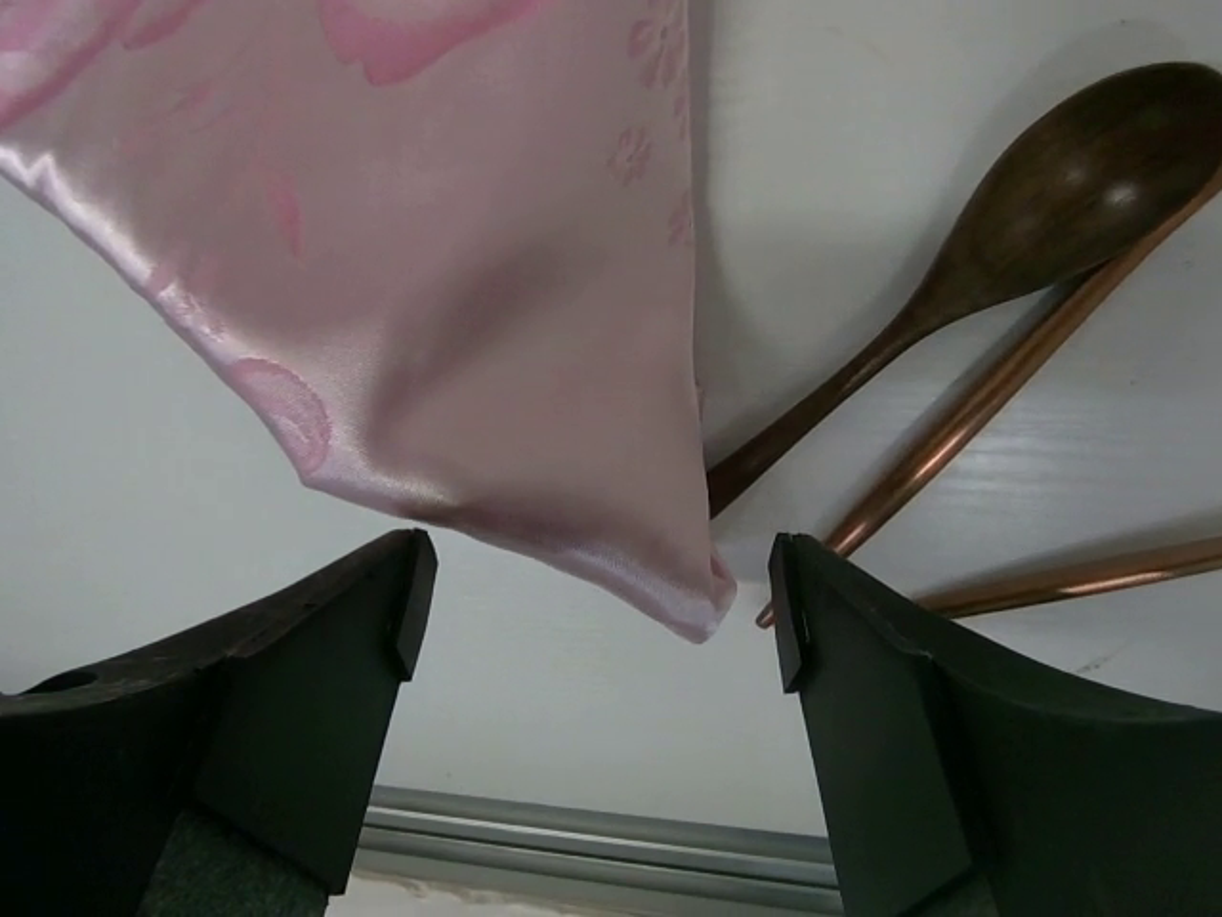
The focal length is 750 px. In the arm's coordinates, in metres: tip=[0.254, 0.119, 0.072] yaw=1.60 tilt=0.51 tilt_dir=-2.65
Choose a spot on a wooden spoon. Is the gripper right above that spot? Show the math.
Wooden spoon: pixel (1121, 153)
Spot straight below the gripper: (598, 549)
Gap right in the picture ≈ 0.089 m
Gap up in the picture ≈ 0.072 m
Picture right, in the arm's axes = (cos(yaw), sin(yaw)) = (cos(1.60), sin(1.60)) = (-0.029, 1.000)
Picture up, in the arm's axes = (-sin(yaw), cos(yaw)) = (-1.000, -0.029)
Move = gap right × picture right + gap up × picture up = 0.089 × (-0.029, 1.000) + 0.072 × (-1.000, -0.029) = (-0.075, 0.087) m
Target = tip + move = (0.254, 0.119) + (-0.075, 0.087) = (0.179, 0.206) m
Length of the move = √((-0.075)² + 0.087²) = 0.115 m
Lined up (within 0.02 m)? 0.115 ≥ 0.02, so no
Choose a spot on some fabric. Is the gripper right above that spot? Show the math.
Fabric: pixel (405, 211)
Spot straight below the gripper: (598, 549)
Gap right in the picture ≈ -0.038 m
Gap up in the picture ≈ 0.063 m
Picture right, in the arm's axes = (cos(yaw), sin(yaw)) = (cos(1.60), sin(1.60)) = (-0.029, 1.000)
Picture up, in the arm's axes = (-sin(yaw), cos(yaw)) = (-1.000, -0.029)
Move = gap right × picture right + gap up × picture up = -0.038 × (-0.029, 1.000) + 0.063 × (-1.000, -0.029) = (-0.062, -0.040) m
Target = tip + move = (0.254, 0.119) + (-0.062, -0.040) = (0.192, 0.079) m
Length of the move = √((-0.062)² + (-0.040)²) = 0.074 m
Lined up (within 0.02 m)? 0.074 ≥ 0.02, so no
